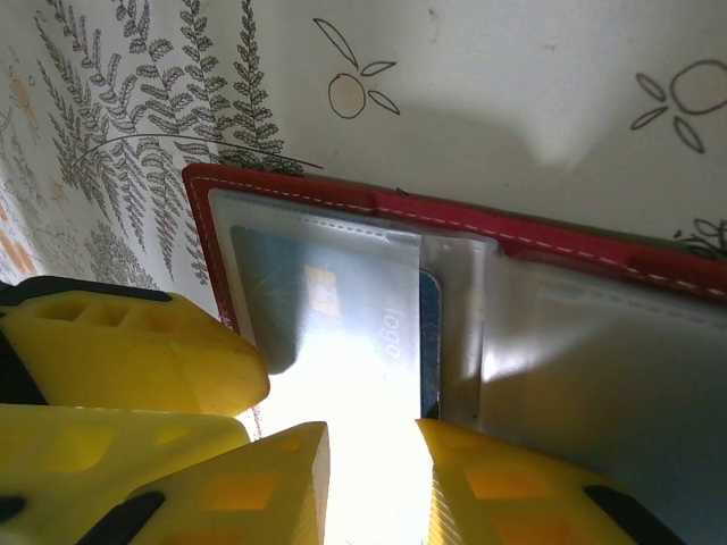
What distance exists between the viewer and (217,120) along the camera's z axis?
106 millimetres

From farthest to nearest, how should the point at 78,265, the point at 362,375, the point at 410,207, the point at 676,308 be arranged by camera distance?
the point at 78,265 > the point at 362,375 > the point at 410,207 > the point at 676,308

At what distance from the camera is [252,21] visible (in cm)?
8.6

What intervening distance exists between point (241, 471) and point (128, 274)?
152 millimetres

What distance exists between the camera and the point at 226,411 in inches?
4.64

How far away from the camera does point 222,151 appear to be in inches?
4.34

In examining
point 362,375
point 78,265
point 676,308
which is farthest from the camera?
point 78,265

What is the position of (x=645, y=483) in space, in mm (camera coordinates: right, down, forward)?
(43, 32, 67)

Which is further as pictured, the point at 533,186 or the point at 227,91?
the point at 227,91

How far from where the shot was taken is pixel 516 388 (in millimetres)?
75

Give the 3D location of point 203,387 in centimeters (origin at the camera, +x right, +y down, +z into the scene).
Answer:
(-4.2, 3.0, 11.4)

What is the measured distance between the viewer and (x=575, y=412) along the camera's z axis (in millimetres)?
70

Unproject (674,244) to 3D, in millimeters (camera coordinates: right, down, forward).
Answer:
(39, -4, 56)

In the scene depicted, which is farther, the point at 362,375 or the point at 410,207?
the point at 362,375

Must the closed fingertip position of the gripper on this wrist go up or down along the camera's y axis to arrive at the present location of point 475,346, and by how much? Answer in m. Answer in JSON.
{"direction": "up", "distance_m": 0.023}

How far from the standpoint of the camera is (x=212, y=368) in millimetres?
112

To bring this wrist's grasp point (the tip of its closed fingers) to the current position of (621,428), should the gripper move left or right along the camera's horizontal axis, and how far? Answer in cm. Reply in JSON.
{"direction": "right", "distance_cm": 3.7}

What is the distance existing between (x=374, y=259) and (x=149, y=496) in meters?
0.05

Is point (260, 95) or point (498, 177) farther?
point (260, 95)

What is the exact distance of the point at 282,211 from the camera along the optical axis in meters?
0.09

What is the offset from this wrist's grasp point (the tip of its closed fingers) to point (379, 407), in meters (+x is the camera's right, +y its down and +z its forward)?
(0.002, -0.005, 0.007)

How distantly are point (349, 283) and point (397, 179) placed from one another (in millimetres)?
22

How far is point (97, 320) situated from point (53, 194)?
14.0 cm

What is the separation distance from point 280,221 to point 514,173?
0.161ft

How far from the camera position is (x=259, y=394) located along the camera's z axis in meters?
0.12

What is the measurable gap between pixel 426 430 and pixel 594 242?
0.04 metres

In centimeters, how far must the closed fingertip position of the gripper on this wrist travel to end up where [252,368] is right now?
3.8
